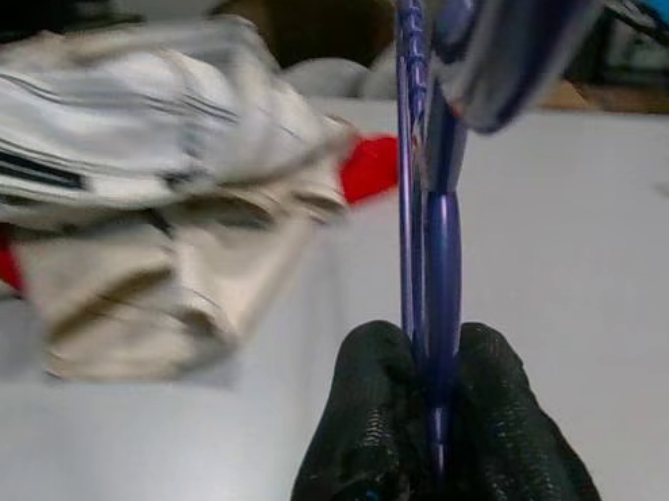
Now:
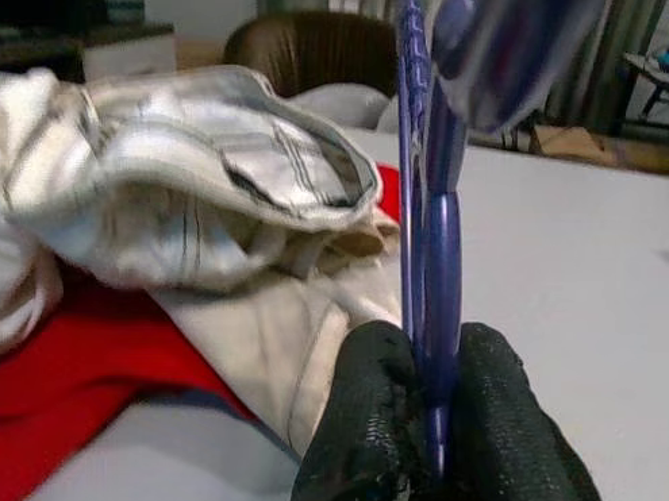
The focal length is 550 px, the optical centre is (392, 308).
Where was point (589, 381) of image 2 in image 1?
[603, 309]
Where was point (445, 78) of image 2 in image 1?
on the gripper
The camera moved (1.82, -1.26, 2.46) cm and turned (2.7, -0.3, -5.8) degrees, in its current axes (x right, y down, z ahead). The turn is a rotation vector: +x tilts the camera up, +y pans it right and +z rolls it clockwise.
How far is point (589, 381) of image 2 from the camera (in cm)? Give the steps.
Match in image 1: (603, 309)
Lens distortion: small
Without the rotation = (603, 309) rotated by (-2.7, 0.3, 5.8) degrees = (604, 356)
Shift in y = 356 - 381 = -25 px
Pixels from centre = 356 - 308 = 48 px
Depth = (focal length × move down - pixels from centre × move ahead) / shift = (550 × (-1.26) - 48 × 2.46) / (-25) = (-693 - 118.08) / (-25) = -811.08 / (-25) = 32.4 cm
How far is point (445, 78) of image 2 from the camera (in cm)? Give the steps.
Match in image 1: it moves with the camera, so can't triangulate
Depth by eye ≈ 6.4 cm
